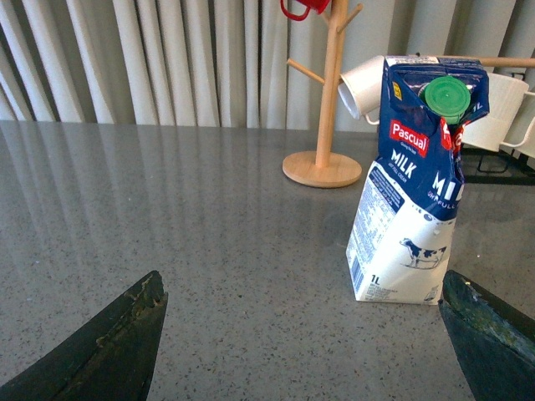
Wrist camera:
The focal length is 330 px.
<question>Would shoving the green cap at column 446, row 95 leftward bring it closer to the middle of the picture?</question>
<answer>yes</answer>
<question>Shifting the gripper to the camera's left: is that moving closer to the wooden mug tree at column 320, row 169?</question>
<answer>no</answer>
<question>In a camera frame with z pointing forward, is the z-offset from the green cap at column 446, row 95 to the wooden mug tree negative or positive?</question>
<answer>positive</answer>
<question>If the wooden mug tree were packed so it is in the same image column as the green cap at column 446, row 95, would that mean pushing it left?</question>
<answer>no</answer>
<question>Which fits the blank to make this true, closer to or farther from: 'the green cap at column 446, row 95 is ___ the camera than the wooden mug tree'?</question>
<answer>closer to</answer>
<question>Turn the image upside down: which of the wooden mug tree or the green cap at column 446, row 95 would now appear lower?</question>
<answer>the green cap</answer>
